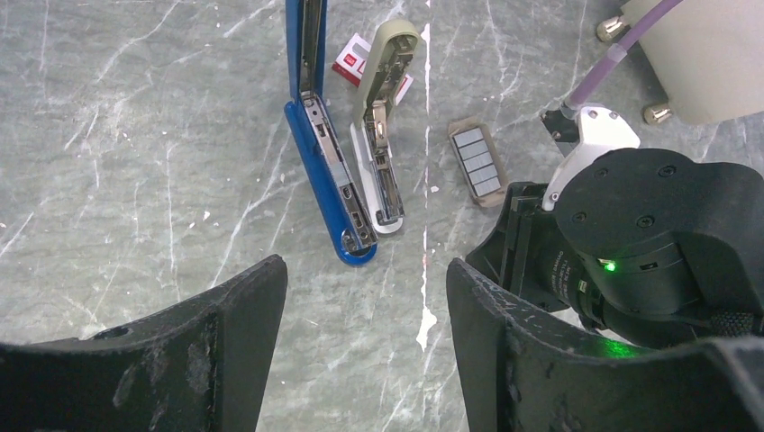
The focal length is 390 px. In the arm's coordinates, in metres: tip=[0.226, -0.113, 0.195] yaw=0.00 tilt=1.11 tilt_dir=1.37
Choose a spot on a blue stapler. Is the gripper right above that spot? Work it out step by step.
Blue stapler: pixel (341, 204)
Where the gripper would land: (288, 276)
Gap right in the picture ≈ 0.035 m
Gap up in the picture ≈ 0.058 m
Picture right, in the arm's axes = (cos(yaw), sin(yaw)) = (cos(0.00), sin(0.00)) = (1.000, 0.000)
Picture up, in the arm's axes = (-sin(yaw), cos(yaw)) = (0.000, 1.000)
Move = gap right × picture right + gap up × picture up = 0.035 × (1.000, 0.000) + 0.058 × (0.000, 1.000) = (0.035, 0.058) m
Goal = tip + move = (0.226, -0.113) + (0.035, 0.058) = (0.261, -0.055) m
Distance to move = √(0.035² + 0.058²) = 0.068 m
Lined up (within 0.02 m)? 0.068 ≥ 0.02, so no
